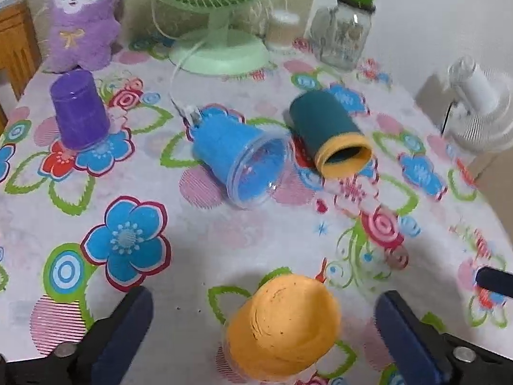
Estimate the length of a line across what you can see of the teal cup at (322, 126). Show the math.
True size ≈ 11.6 cm
Edges: (301, 95), (354, 175)
Apparent size = √((354 - 301)² + (175 - 95)²) = 96 px
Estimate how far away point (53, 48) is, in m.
0.34
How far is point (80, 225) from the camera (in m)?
0.25
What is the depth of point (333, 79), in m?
0.47
